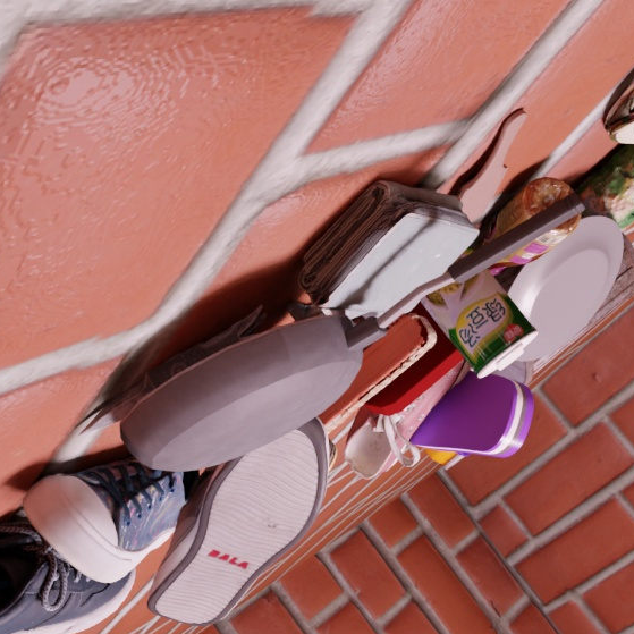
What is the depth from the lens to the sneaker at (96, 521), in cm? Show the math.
Edges: (22, 503), (187, 503)
True span across the view ~ 12.8 cm
Span in pixels = 187 - 22 = 165 px
Focal length ~ 1040 px
Distance = focal length * true span / span in pixels = 1040 * 12.8 / 165 = 80.7 cm
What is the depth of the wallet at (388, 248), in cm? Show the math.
Edges: (326, 309), (442, 193)
True span across the view ~ 11.7 cm
Span in pixels = sqrt((442 - 326)**2 + (309 - 193)**2) = 164 px
Distance = focal length * true span / span in pixels = 1040 * 11.7 / 164 = 74.2 cm
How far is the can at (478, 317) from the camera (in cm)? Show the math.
Edges: (450, 283), (512, 362)
True span across the view ~ 9.0 cm
Span in pixels = sqrt((512 - 450)**2 + (362 - 283)**2) = 100 px
Distance = focal length * true span / span in pixels = 1040 * 9.0 / 100 = 93.6 cm
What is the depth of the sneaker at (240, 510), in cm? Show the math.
Edges: (322, 424), (154, 613)
True span across the view ~ 22.8 cm
Span in pixels = sqrt((322 - 154)**2 + (613 - 424)**2) = 253 px
Distance = focal length * true span / span in pixels = 1040 * 22.8 / 253 = 93.7 cm
